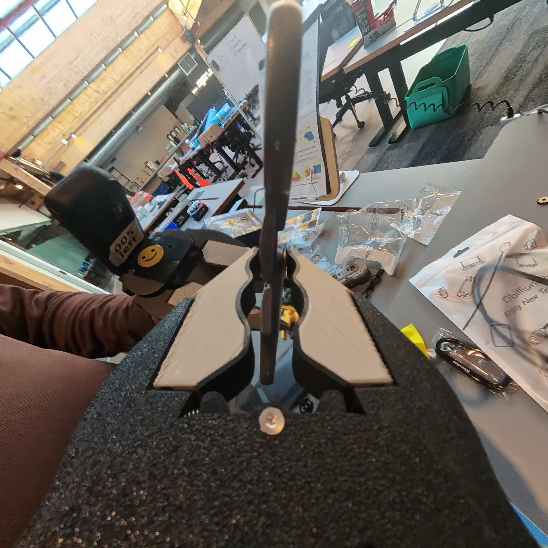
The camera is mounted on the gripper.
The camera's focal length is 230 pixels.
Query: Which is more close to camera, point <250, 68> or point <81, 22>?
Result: point <250, 68>
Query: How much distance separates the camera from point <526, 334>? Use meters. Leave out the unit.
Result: 0.259
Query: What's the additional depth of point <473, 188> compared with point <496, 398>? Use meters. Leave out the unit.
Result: 0.163
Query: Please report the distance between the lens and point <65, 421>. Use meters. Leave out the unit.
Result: 0.217
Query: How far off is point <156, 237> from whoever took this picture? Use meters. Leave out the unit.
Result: 0.230
